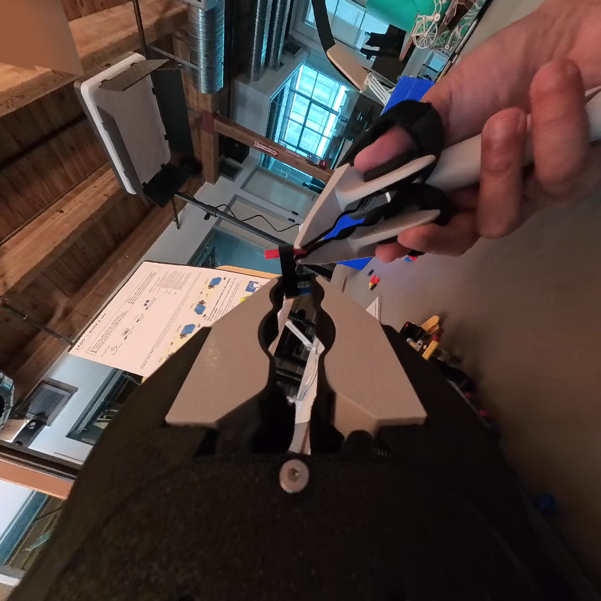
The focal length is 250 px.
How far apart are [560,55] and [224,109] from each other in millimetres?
6104

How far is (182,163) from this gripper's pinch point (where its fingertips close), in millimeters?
5399

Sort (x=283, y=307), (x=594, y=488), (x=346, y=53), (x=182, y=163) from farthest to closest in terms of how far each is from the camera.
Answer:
(x=182, y=163), (x=346, y=53), (x=283, y=307), (x=594, y=488)

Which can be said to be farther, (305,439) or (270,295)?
(305,439)

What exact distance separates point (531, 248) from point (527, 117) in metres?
0.10

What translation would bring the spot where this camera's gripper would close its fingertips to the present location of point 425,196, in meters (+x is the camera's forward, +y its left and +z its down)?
(-0.004, -0.074, -0.047)

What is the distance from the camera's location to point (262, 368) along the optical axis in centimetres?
7.7

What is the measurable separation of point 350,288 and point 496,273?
39.3 centimetres

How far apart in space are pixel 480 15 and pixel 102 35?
3.36 meters

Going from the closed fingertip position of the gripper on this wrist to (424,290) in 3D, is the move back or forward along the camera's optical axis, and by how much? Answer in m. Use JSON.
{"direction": "forward", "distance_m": 0.139}

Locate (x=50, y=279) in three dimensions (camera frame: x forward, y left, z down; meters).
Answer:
(3.125, 3.094, -0.266)

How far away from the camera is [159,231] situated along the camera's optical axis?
4401 mm

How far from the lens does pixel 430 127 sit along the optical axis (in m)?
0.13

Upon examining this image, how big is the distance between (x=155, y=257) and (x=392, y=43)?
443.8 centimetres

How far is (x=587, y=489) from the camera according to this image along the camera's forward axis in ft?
0.36

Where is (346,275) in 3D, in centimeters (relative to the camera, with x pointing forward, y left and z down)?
(67.2, -12.3, -6.7)

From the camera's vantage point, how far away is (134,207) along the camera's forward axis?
3980mm

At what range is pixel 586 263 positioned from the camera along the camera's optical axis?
14.5cm

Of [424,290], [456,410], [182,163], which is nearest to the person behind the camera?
[456,410]

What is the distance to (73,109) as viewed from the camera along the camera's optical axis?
254.9 centimetres

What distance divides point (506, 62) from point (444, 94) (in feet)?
0.09

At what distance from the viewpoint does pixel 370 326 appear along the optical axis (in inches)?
3.73

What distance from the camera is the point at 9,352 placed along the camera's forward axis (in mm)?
3015

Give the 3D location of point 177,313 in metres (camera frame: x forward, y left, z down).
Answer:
(0.577, 0.281, 0.030)

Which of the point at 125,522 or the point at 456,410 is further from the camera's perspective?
the point at 456,410

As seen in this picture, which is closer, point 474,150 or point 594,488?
point 594,488

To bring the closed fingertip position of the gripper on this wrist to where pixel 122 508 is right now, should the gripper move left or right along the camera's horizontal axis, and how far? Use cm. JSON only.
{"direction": "left", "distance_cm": 3.3}
